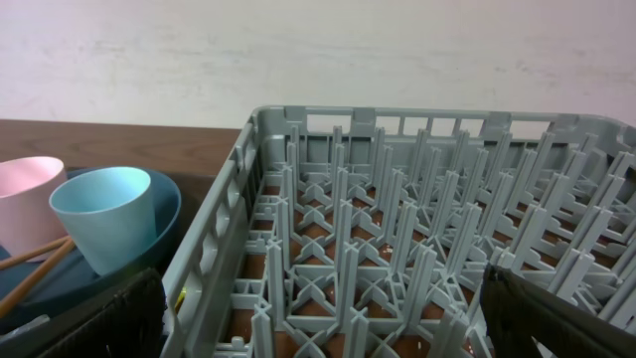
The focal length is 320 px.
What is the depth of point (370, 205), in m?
0.403
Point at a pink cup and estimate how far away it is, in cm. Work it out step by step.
Location: (32, 175)
Edge pixels: (33, 157), (33, 249)
Size in the image = 249 - 157 = 92 px
Actual size ≈ 8.8 cm
Distance from the camera = focal length * actual size / size in the image = 320 * 8.8 / 92 = 30.6 cm
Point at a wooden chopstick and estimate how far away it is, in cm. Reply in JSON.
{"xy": [16, 294], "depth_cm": 23.1}
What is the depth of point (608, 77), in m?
0.515
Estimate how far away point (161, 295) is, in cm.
9.6
